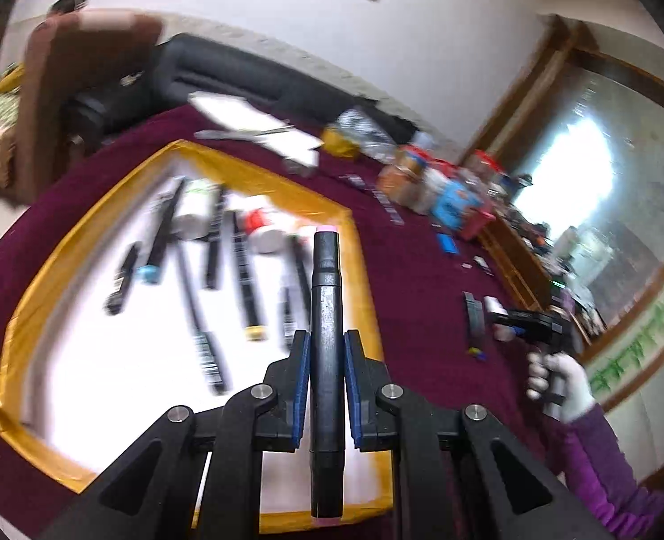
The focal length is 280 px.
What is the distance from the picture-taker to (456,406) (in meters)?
0.25

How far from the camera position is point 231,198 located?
0.945 ft

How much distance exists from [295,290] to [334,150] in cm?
48.5

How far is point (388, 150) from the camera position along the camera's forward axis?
1.35 m

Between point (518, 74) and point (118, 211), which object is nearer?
point (118, 211)

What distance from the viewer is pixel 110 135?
764mm

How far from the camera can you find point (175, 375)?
0.14 meters

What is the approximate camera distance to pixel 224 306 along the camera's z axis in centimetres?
19.8

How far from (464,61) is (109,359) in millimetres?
2193

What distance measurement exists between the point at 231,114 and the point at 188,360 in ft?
1.71

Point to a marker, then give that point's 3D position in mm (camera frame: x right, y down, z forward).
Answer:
(326, 354), at (-2, 34, 107)

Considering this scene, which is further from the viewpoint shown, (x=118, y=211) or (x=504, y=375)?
(x=504, y=375)

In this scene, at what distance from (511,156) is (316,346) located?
1.84m

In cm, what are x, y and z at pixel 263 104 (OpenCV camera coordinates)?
(-36.4, -88.9, 125.6)

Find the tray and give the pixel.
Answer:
(357, 261)

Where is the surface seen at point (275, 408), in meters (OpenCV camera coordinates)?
(-0.016, 0.041, 0.073)

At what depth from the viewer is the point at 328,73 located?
140.3 cm

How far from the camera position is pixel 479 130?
1566 mm
